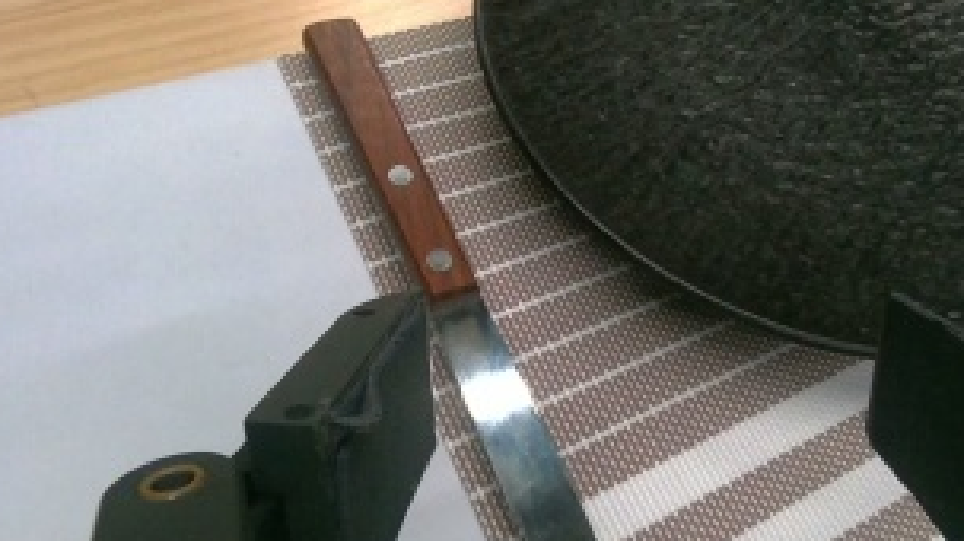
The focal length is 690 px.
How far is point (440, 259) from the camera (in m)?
0.165
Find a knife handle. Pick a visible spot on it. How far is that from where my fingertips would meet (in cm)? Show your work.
Where the fingertips would meet: at (643, 340), depth ≈ 11.2 cm
Knife handle: at (335, 42), depth ≈ 19.3 cm
Ahead = object depth - fingertip depth = 19.3 - 11.2 = 8.1 cm
Right of the fingertips ≈ -7.9 cm
Down from the fingertips ≈ -8.2 cm
Distance = √(ahead² + right² + down²) = √(8.1² + (-7.9)² + (-8.2)²) = 14.0 cm
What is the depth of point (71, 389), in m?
0.150
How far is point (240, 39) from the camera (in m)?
0.227
